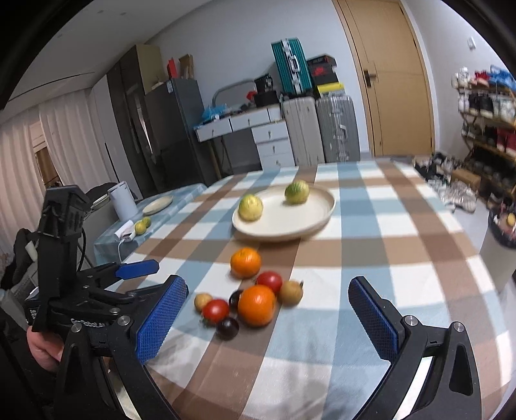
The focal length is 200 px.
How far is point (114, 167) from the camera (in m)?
2.413
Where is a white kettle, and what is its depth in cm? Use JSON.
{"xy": [123, 200], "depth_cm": 90.7}
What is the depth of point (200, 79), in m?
1.890
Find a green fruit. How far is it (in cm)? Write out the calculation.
Pixel: (297, 192)
Endpoints: (284, 192), (309, 192)
Apparent size = 309 - 284 = 25 px
True size ~ 4.9 cm
Distance = focal length * true size / apparent size = 200 * 4.9 / 25 = 39.2 cm
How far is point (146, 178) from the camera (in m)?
2.382
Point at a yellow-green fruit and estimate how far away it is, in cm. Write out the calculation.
Pixel: (251, 207)
Endpoints: (246, 222), (254, 194)
Apparent size = sqrt((254 - 246)**2 + (222 - 194)**2) = 29 px
True size ~ 5.2 cm
Distance = focal length * true size / apparent size = 200 * 5.2 / 29 = 35.9 cm
